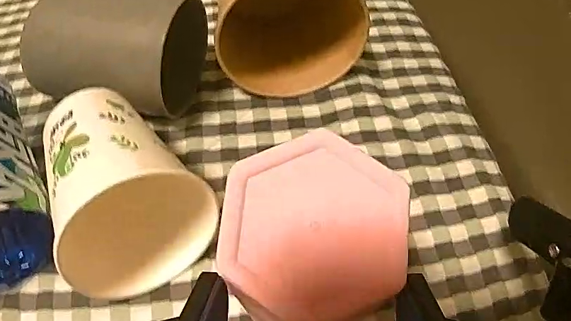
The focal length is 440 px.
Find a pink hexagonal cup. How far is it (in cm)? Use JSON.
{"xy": [316, 231], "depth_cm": 11.0}
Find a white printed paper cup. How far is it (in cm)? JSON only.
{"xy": [122, 199], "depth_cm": 14.7}
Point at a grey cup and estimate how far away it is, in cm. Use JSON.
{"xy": [114, 47], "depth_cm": 19.8}
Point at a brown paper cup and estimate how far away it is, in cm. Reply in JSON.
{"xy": [291, 22], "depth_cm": 30.2}
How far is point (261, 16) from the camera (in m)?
0.30
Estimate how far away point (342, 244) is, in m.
0.11
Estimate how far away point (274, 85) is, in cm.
26.7
